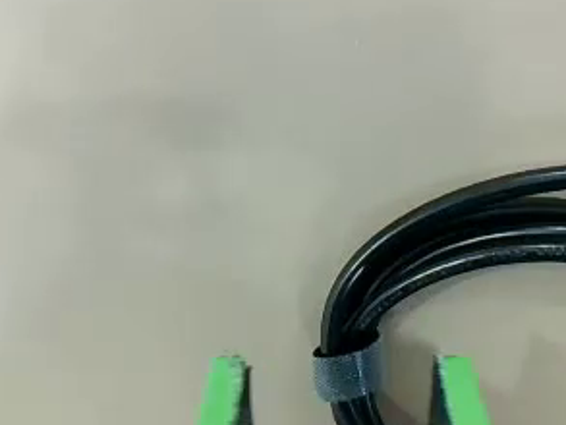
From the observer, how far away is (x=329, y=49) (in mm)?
193

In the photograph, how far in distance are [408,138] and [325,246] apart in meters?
0.040

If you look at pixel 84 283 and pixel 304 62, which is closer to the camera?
pixel 304 62

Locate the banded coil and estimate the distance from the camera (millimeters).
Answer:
(541,209), 165 millimeters

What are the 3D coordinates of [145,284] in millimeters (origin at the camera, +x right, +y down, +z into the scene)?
(-46, 24, 230)

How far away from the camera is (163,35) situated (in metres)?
0.216

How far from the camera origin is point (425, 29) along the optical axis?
0.593ft

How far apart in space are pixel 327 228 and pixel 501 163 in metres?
0.053

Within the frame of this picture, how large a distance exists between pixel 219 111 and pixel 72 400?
12.7 cm

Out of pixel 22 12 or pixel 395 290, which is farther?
pixel 22 12

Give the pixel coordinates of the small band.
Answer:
(346,377)

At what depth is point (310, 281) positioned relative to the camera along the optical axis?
204 mm

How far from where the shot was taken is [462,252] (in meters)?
0.171

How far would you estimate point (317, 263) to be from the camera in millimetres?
203

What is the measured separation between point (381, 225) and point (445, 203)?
2.6 centimetres

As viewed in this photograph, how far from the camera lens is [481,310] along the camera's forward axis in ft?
0.601

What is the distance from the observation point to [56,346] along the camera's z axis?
253mm

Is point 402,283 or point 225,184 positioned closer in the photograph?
point 402,283

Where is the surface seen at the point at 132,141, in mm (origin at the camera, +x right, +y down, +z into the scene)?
(-50, -23, 226)
